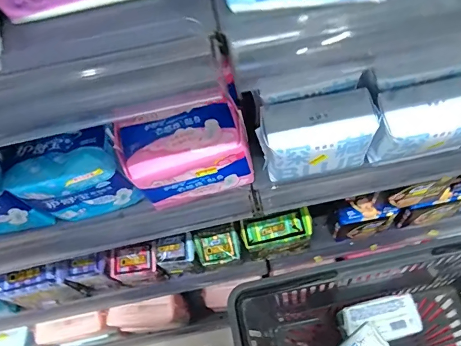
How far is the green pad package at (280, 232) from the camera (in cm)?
71.3
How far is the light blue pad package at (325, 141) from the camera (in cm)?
41.8
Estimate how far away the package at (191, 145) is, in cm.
41.8
